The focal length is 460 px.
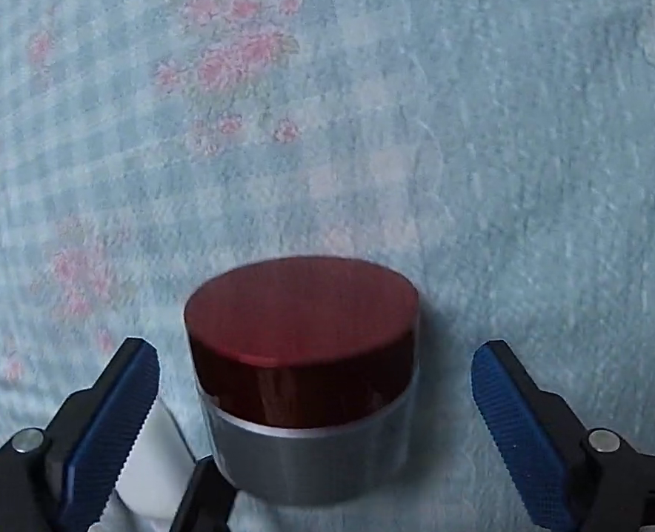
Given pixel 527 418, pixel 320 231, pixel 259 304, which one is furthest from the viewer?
pixel 320 231

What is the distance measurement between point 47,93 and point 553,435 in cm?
20.0

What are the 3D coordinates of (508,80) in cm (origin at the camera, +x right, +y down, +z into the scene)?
(4.4, -4.3, 9.6)

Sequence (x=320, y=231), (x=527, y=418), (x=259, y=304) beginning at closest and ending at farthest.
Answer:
(x=527, y=418) → (x=259, y=304) → (x=320, y=231)

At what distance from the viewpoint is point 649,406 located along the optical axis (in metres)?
0.099

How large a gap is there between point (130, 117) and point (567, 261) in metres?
0.138

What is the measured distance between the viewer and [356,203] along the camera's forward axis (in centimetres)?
11.6

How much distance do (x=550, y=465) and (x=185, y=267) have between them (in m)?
0.116

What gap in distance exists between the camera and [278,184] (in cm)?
12.3

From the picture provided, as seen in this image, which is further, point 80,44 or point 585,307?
point 80,44

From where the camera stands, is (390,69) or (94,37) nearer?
(390,69)

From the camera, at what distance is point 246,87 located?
0.393 feet

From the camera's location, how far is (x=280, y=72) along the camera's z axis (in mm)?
116

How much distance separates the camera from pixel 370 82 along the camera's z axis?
108 mm

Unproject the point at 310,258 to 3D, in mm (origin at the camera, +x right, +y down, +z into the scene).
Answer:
(-4, -2, 119)

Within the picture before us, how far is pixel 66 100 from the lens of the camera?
0.147 meters

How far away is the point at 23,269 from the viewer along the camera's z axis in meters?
0.176

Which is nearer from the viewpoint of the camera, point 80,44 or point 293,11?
point 293,11

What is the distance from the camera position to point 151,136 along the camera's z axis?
5.30 inches

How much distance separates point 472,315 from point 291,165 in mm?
62

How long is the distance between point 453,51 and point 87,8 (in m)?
0.135

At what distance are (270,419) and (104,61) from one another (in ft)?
0.438

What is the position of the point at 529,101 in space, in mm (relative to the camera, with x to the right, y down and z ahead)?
(48, -38, 96)
